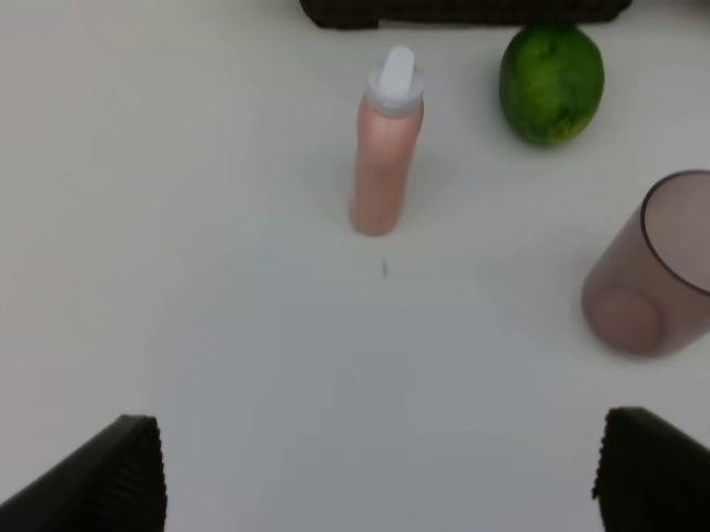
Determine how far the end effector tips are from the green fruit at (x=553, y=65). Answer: 32.5 cm
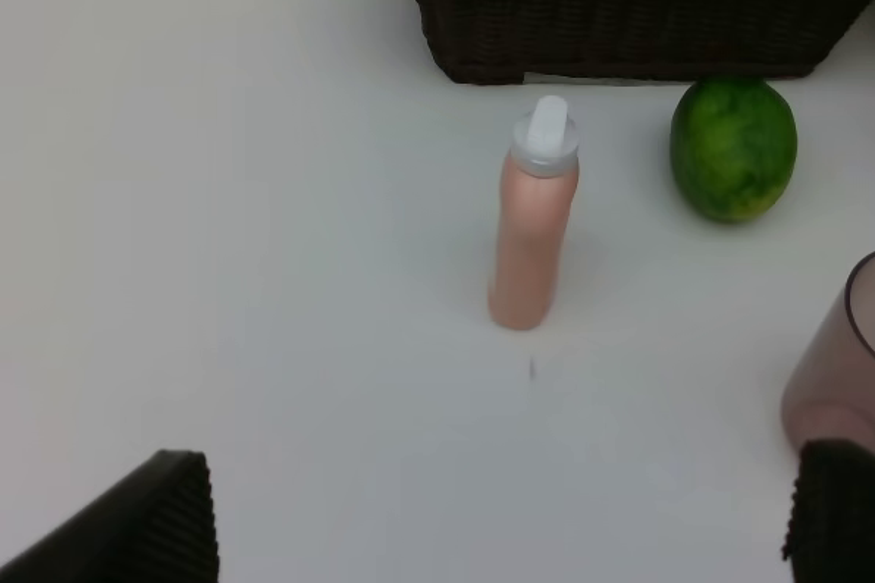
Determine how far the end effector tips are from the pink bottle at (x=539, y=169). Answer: 23.8 cm
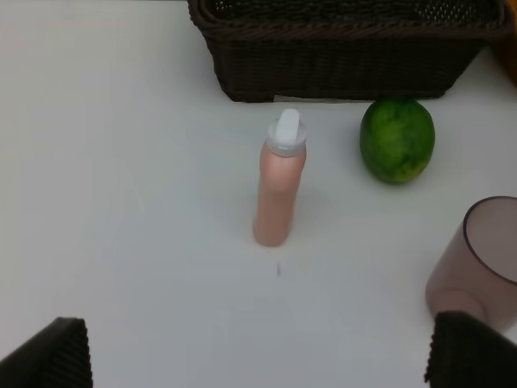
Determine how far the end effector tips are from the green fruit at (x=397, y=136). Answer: 35.3 cm
